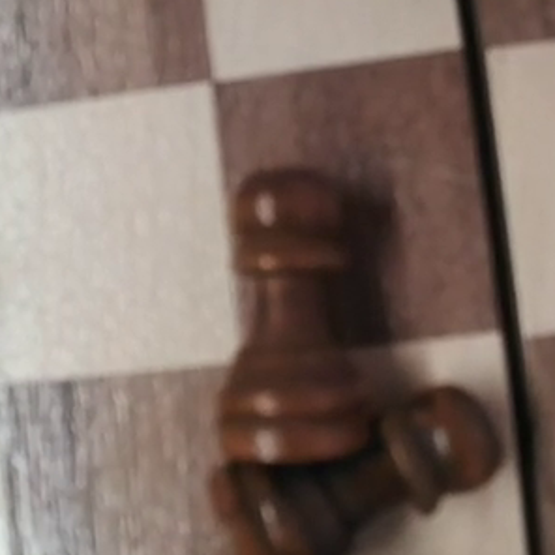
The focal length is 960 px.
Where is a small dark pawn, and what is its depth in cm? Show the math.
Pixel: (295, 520)
Edge pixels: (234, 544), (492, 432)
Size in the image = √((492 − 234)² + (544 − 432)²) = 281 px
Actual size ≈ 2.7 cm
Distance = focal length × actual size ÷ size in the image = 960 × 2.7 ÷ 281 = 9.2 cm
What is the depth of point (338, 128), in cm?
10.3
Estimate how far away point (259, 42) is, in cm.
10.5
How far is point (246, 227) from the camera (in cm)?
9.1
